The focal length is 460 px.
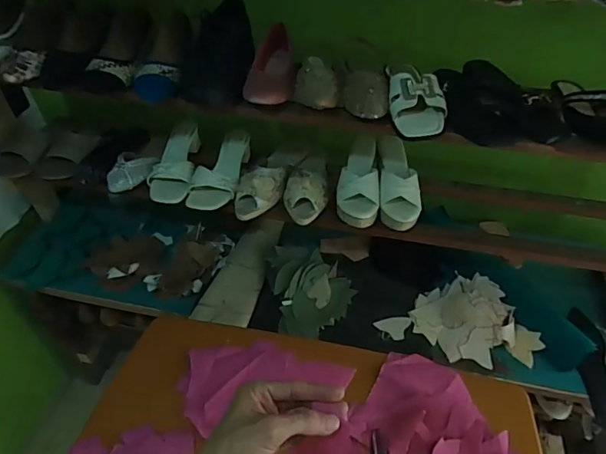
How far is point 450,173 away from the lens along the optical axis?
3.187 ft

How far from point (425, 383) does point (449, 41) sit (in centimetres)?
72.9

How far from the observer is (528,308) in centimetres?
99.3

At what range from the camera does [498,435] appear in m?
0.745

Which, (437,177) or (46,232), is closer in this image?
(437,177)

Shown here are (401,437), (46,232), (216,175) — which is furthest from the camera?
(46,232)

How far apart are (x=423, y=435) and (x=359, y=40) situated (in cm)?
72.4

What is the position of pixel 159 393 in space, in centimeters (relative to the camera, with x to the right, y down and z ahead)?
(-24.8, 28.9, 79.3)

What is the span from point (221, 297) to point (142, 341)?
195 millimetres

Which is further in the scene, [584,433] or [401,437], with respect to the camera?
[584,433]

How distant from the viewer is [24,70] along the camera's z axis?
774 millimetres

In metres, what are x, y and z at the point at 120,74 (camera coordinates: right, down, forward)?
(-0.308, -0.260, 0.777)

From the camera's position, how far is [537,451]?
2.464ft

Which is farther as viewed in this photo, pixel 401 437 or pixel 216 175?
pixel 216 175

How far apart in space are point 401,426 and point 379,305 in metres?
0.332

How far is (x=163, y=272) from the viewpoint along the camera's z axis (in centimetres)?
110.5

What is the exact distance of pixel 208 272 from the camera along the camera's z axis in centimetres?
109.1

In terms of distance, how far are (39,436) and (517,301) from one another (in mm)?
1376

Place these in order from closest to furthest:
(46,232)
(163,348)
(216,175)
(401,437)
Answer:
1. (401,437)
2. (163,348)
3. (216,175)
4. (46,232)

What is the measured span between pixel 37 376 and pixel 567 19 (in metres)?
1.554

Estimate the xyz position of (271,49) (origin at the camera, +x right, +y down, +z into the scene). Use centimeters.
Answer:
(-5.9, -33.3, 86.0)

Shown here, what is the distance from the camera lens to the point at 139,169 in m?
0.968

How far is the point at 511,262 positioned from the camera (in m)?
1.142
